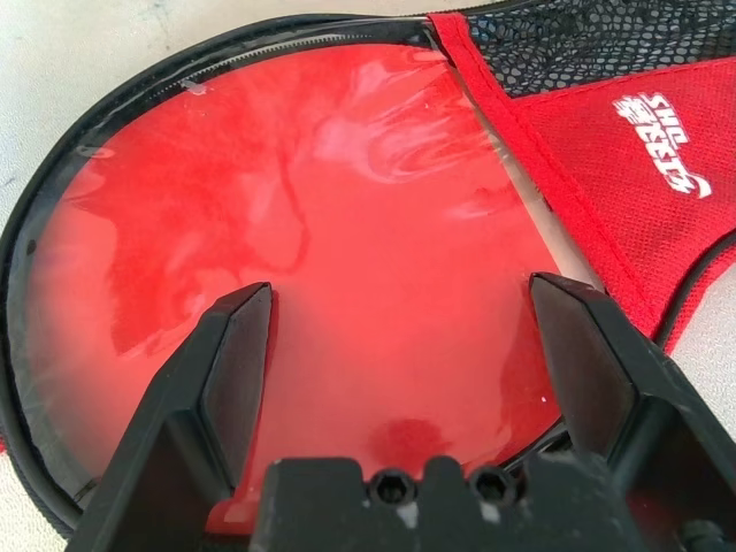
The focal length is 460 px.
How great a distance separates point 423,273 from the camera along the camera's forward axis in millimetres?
140

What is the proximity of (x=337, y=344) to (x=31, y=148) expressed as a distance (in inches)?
5.58

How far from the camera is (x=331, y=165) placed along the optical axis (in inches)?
6.08

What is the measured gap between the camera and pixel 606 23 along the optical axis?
0.18m

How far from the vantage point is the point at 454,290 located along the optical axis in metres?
0.14

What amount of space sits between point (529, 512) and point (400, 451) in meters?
0.07

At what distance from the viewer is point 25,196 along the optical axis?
0.482ft

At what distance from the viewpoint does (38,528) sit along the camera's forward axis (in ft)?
0.41

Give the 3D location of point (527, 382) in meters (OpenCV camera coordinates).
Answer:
(0.044, 0.029, 0.125)

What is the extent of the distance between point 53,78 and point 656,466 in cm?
23.6

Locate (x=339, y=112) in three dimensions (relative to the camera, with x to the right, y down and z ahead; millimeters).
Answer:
(-10, -58, 161)

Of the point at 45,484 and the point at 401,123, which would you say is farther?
the point at 401,123

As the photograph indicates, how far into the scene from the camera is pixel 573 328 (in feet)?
0.34

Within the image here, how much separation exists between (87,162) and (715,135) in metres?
0.21

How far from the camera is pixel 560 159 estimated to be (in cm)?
15.5

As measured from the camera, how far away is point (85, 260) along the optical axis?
143mm

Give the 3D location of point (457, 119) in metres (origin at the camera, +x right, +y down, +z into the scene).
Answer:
(0.032, -0.057, 0.163)

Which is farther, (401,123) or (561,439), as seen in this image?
(401,123)

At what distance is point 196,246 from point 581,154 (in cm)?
13.1

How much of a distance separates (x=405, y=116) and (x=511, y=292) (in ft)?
0.24
